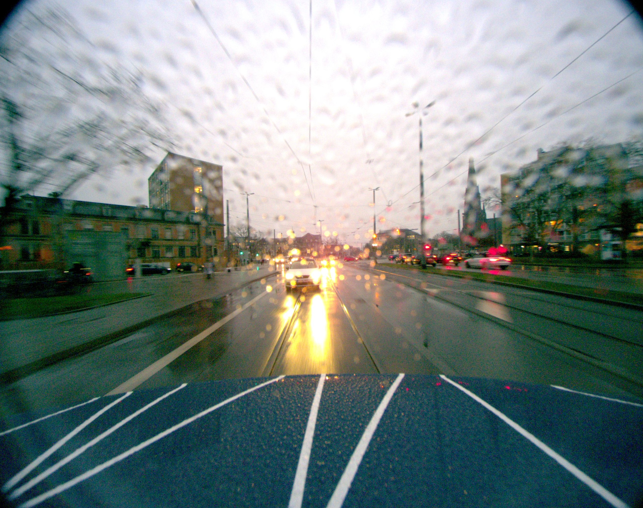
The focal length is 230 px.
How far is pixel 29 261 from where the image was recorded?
131 ft

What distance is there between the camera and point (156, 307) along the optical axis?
8.32 meters

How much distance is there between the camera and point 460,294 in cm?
893

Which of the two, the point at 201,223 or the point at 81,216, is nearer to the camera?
the point at 81,216

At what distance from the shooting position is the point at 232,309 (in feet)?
25.7

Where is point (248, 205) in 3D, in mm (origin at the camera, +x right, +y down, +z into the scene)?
(-13889, -9124, 44616)

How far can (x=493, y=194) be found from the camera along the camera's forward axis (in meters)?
51.9

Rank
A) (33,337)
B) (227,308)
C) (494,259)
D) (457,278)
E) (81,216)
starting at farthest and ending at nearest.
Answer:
(81,216) > (494,259) > (457,278) > (227,308) > (33,337)

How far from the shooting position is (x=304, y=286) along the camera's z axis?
1085cm

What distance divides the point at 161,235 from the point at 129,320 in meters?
57.0

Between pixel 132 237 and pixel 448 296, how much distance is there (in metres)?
61.5

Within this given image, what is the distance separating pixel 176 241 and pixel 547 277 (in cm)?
6400

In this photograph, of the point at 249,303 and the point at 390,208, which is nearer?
the point at 249,303

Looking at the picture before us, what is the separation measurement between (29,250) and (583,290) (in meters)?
67.4

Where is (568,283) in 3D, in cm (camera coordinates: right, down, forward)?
(1228, 147, 1134)

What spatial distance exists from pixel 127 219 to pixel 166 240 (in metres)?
8.05

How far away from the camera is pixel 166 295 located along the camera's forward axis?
11174 millimetres

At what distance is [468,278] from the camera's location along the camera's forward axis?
42.8 feet

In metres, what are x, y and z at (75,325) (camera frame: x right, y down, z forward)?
(-6.55, 1.91, 6.23)

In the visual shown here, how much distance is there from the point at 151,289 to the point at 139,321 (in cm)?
873

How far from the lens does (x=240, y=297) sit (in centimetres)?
1032

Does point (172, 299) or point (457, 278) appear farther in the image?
point (457, 278)

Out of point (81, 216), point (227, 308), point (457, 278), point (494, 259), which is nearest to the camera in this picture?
point (227, 308)
